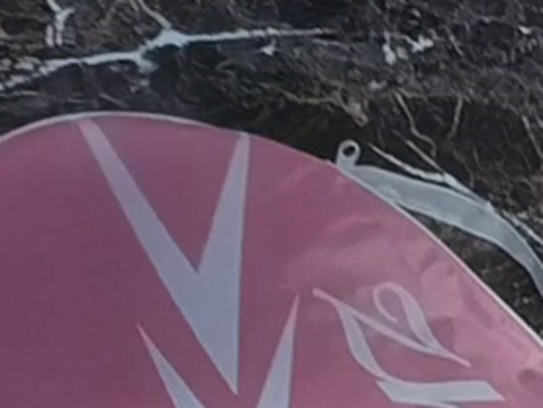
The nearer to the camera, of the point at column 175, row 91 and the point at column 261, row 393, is the point at column 261, row 393.
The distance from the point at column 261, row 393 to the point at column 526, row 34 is 33 cm.
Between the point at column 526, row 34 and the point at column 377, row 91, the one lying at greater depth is the point at column 526, row 34.
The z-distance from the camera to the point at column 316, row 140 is 37 cm.
